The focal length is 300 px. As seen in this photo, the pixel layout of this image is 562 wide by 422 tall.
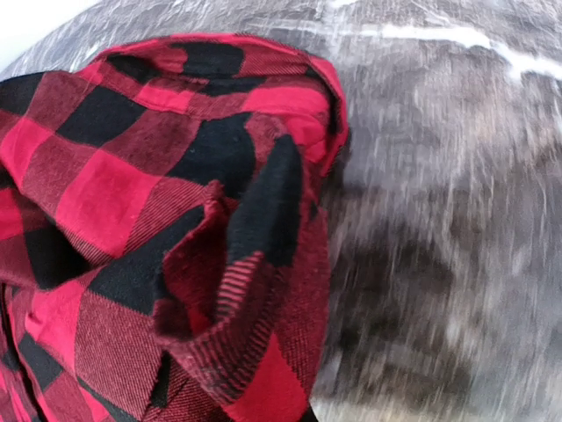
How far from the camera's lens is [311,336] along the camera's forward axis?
0.075 m

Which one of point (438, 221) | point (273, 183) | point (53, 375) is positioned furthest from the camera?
point (53, 375)

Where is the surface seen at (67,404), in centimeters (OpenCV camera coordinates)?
(-12.0, 11.3, 12.2)

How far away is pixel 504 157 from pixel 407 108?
0.048 metres

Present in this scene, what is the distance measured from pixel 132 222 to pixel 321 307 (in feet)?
0.238

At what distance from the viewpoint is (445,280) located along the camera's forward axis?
100 mm

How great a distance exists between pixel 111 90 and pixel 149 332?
0.428 feet

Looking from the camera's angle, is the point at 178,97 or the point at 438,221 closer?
the point at 438,221

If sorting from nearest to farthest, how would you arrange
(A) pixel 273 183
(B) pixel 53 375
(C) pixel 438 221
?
(A) pixel 273 183
(C) pixel 438 221
(B) pixel 53 375

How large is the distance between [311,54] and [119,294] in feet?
0.444

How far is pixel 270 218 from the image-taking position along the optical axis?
0.074 m

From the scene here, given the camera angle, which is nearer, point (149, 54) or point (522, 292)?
point (522, 292)

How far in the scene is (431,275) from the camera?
0.102 meters

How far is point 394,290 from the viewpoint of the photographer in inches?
4.18

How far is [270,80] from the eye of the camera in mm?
123

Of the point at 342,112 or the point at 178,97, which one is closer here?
the point at 342,112

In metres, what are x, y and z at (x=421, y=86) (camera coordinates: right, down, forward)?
(0.067, -0.056, 0.116)

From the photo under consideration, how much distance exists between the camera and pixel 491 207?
0.099m

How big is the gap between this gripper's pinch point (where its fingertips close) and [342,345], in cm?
3.0

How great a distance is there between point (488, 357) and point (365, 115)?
0.114 m

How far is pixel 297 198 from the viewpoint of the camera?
8.3cm

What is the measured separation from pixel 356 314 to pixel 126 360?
0.083m

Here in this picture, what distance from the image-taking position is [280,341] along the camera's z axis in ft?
0.223

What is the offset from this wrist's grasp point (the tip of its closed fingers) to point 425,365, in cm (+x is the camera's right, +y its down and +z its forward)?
(5.9, 0.8, 0.2)

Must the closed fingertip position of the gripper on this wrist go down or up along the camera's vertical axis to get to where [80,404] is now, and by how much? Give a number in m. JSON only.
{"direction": "down", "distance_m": 0.054}

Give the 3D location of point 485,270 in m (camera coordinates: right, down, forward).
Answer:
(0.082, 0.023, 0.096)

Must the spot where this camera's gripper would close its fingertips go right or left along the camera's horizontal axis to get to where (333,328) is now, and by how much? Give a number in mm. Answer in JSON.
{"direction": "right", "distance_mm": 23}
